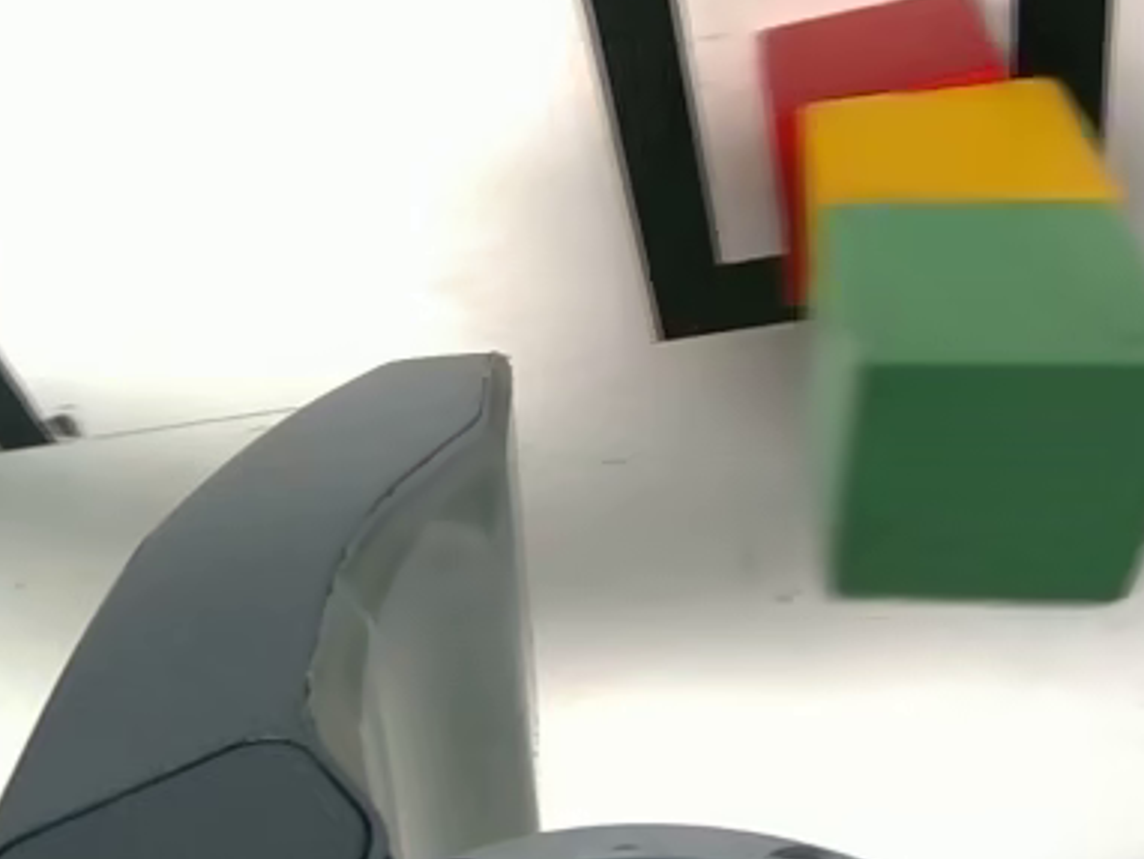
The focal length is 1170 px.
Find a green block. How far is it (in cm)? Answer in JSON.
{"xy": [1007, 396], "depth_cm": 13.1}
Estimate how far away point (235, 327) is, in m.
0.292
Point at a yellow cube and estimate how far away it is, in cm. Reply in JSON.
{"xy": [1007, 142], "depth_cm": 17.3}
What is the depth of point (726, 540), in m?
0.319
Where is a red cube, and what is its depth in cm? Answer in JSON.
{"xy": [929, 40], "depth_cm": 20.8}
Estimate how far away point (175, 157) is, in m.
0.263
